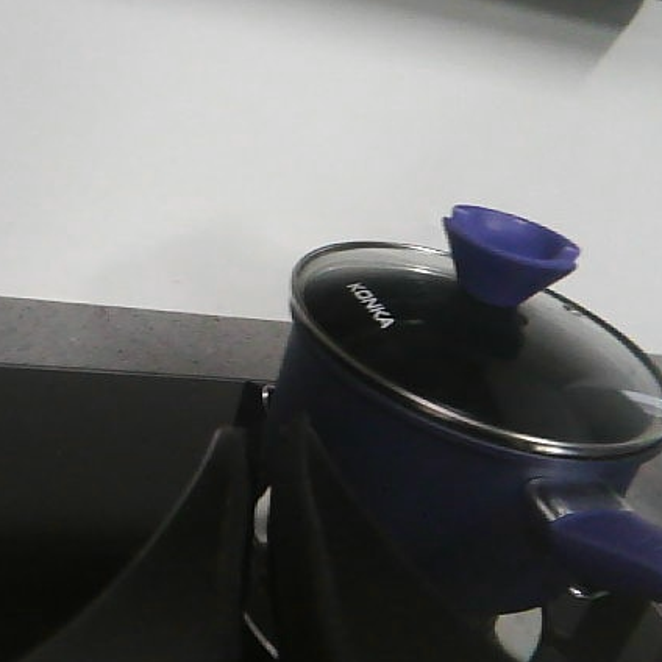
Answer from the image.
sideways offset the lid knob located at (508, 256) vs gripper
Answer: The left/right gap between the gripper fingers and the lid knob located at (508, 256) measures 9.4 cm right.
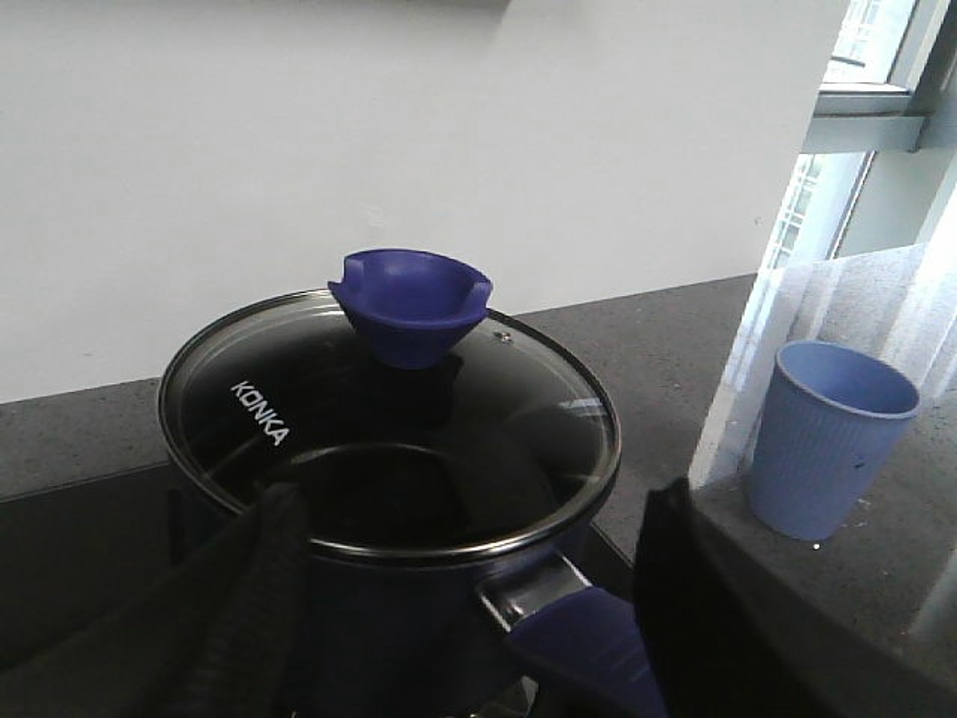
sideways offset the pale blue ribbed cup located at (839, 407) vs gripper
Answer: The left/right gap between the gripper fingers and the pale blue ribbed cup located at (839, 407) measures 20.8 cm right.
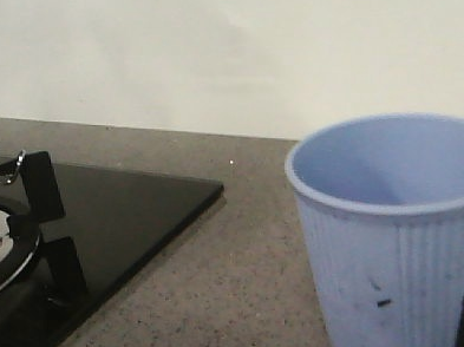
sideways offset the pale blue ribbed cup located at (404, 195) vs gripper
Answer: The left/right gap between the gripper fingers and the pale blue ribbed cup located at (404, 195) measures 6.4 cm right.
